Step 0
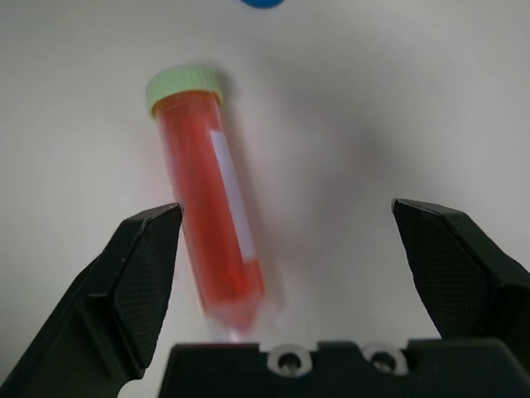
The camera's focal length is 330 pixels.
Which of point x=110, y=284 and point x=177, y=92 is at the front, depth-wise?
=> point x=110, y=284
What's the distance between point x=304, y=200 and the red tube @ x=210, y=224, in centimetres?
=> 5.1 cm
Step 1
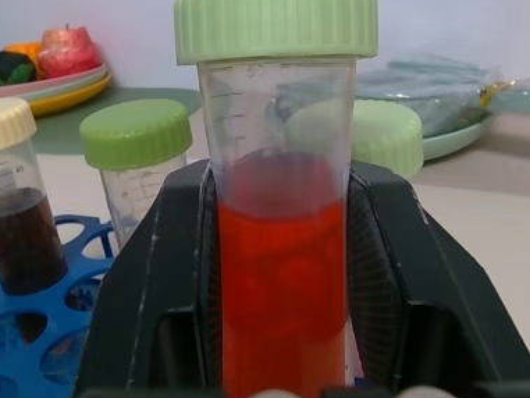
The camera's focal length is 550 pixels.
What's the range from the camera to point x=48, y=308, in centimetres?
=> 20.9 cm
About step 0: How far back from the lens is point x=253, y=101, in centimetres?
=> 17.2 cm
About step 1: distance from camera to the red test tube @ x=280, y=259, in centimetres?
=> 8.9 cm
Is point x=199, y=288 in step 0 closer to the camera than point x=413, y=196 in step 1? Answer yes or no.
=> no
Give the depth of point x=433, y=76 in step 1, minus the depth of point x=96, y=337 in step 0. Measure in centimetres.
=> 37.2 cm
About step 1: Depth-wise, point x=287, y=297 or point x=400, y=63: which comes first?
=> point x=287, y=297
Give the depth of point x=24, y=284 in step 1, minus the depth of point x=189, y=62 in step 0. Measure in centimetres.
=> 4.5 cm
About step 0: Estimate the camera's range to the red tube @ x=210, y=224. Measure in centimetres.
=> 14.2 cm
